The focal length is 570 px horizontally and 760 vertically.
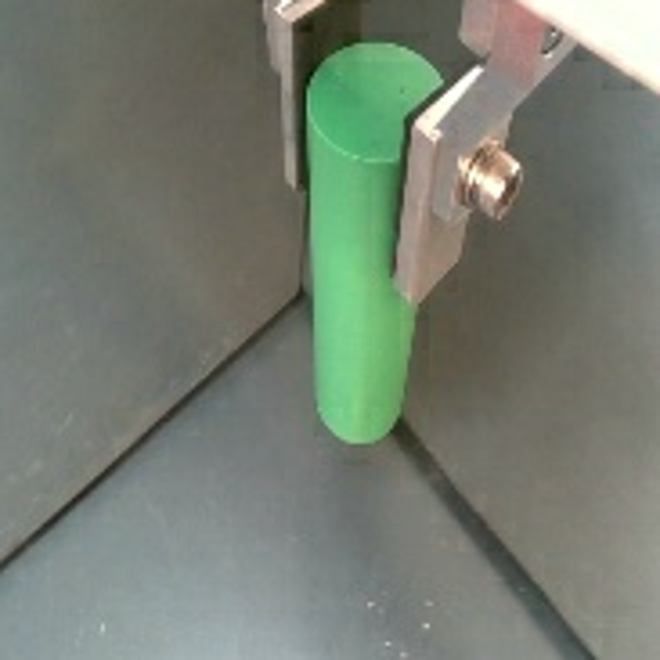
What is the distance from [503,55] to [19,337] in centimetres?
21.3

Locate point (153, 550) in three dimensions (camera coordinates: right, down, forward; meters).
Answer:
(-0.078, 0.073, 0.250)

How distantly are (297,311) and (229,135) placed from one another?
0.077 metres

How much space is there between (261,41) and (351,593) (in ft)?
0.648

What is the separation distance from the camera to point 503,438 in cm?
24.0

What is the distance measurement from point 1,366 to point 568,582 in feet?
0.791

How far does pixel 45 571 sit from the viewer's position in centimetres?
24.6

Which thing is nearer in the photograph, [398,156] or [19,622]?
[398,156]

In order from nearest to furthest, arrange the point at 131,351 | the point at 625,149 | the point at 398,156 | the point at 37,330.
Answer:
the point at 398,156
the point at 625,149
the point at 37,330
the point at 131,351

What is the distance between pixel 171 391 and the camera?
0.270 m

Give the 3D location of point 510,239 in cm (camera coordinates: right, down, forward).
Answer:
(7.7, -2.9, 24.0)

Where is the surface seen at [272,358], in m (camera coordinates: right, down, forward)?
(-0.030, 0.011, 0.291)

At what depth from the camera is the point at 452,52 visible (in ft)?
0.804

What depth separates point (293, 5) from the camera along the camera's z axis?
0.137 metres

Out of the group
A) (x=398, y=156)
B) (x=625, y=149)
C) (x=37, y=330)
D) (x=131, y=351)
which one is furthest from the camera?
(x=131, y=351)

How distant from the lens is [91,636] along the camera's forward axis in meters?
0.235

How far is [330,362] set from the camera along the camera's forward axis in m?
0.187

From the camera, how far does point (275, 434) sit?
0.898 ft

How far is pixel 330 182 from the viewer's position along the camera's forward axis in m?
0.140

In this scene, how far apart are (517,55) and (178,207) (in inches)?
7.59

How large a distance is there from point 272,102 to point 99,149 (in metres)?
0.084

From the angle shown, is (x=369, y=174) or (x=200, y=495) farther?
(x=200, y=495)

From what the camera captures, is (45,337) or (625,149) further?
(45,337)
